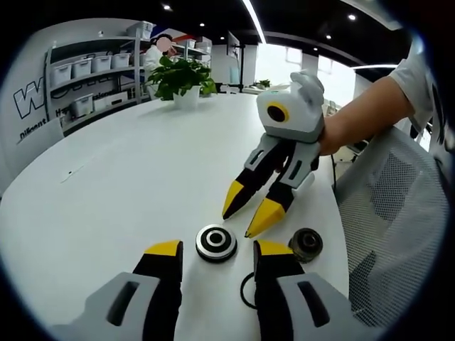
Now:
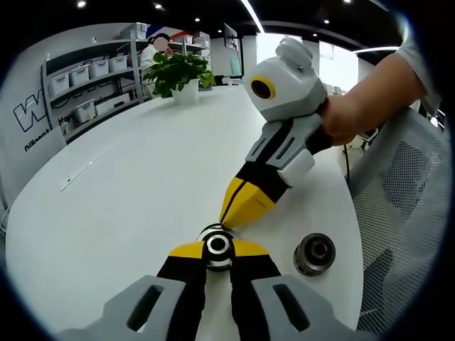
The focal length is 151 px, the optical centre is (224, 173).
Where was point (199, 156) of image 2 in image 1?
[203, 160]
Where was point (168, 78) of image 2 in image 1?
[172, 82]
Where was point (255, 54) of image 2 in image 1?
[254, 64]
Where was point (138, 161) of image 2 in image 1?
[144, 159]
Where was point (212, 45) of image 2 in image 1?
[214, 51]
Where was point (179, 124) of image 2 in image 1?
[181, 128]
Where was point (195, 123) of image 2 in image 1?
[197, 128]
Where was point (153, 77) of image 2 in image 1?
[158, 80]
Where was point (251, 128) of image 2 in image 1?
[248, 138]
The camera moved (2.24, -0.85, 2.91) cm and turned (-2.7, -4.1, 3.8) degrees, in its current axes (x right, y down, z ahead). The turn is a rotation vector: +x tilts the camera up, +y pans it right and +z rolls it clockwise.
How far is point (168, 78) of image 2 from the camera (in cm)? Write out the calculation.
Same point in image 1: (172, 82)
Lens distortion: too large to triangulate
Estimated depth ≈ 57.8 cm
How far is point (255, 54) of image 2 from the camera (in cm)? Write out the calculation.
Same point in image 1: (254, 64)
Lens distortion: too large to triangulate
Estimated depth ≈ 402.1 cm
